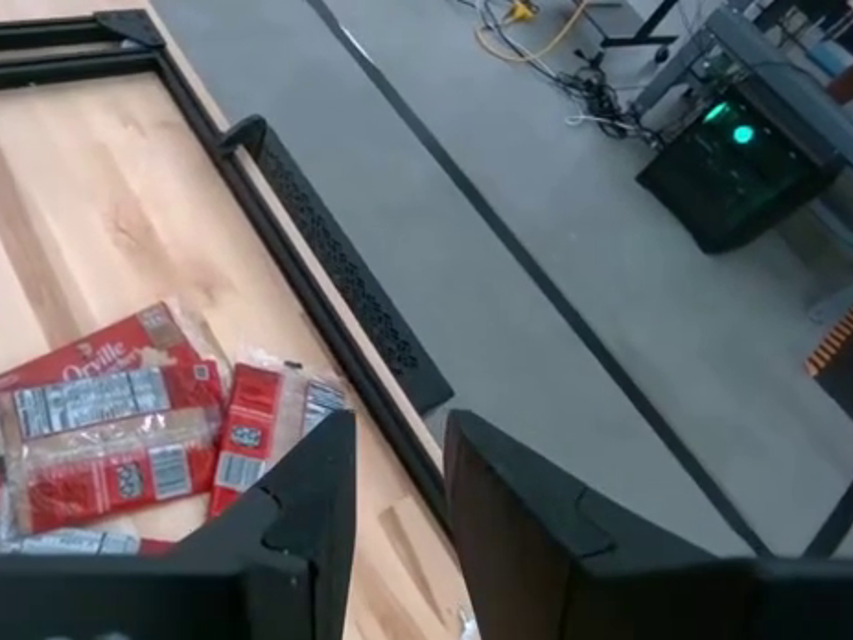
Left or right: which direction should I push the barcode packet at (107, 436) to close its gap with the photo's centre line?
Right.
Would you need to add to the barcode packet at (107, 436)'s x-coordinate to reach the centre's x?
Yes.
